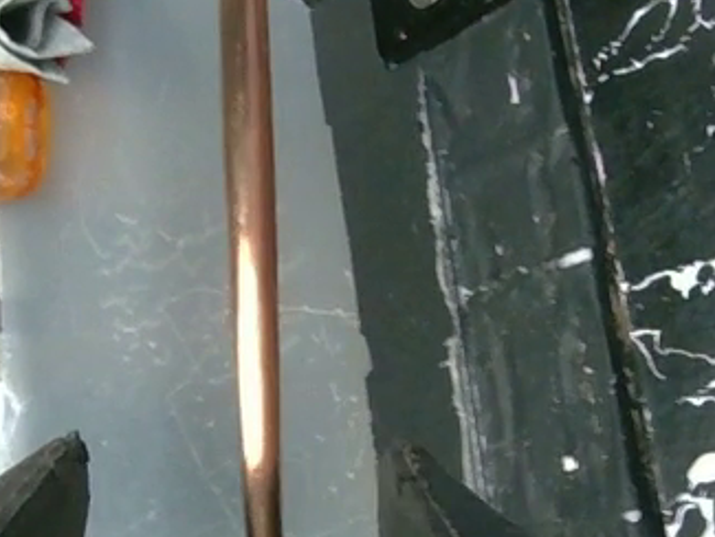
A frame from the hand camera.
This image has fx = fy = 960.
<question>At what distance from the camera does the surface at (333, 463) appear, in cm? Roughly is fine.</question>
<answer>44 cm</answer>
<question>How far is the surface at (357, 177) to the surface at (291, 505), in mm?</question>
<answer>160 mm</answer>
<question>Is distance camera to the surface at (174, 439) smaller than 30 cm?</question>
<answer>no</answer>
